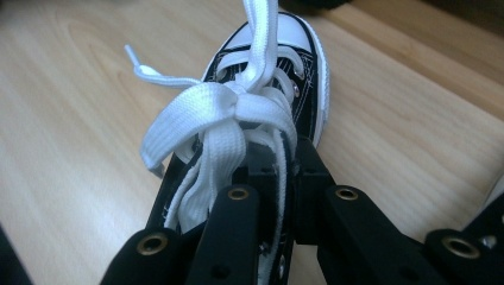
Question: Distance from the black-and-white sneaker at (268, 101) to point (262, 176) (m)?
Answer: 0.025 m

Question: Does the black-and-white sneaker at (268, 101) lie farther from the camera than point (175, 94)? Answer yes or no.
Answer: no

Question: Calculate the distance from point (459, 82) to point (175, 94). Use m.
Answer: 0.227 m

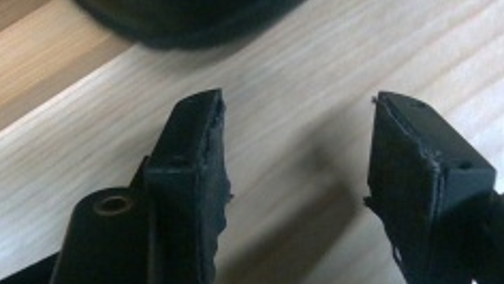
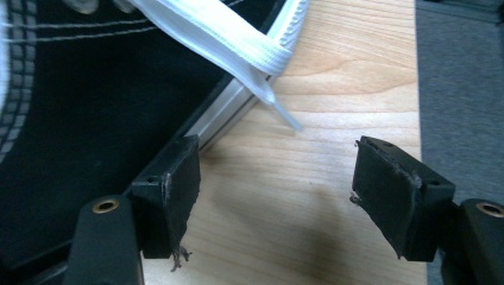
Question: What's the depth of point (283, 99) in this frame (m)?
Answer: 0.139 m

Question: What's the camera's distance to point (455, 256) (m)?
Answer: 0.064 m

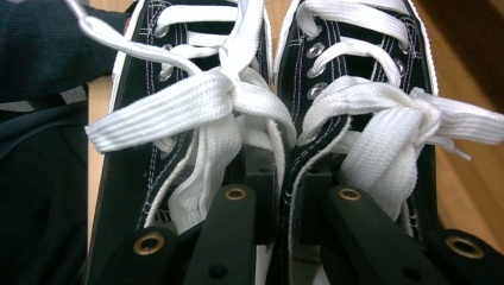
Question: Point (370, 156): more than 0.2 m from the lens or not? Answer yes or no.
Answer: no

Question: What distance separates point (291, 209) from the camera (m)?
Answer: 0.082 m

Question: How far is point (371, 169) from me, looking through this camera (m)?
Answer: 0.081 m

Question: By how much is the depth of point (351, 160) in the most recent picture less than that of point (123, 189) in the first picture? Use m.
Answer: 0.094 m

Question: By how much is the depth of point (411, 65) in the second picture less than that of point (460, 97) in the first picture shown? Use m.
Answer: 0.080 m

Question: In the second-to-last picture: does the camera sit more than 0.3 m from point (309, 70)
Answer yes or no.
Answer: no

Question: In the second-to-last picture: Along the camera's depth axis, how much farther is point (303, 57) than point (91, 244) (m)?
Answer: 0.102 m

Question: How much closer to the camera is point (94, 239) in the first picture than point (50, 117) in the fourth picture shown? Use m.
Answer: 0.233 m

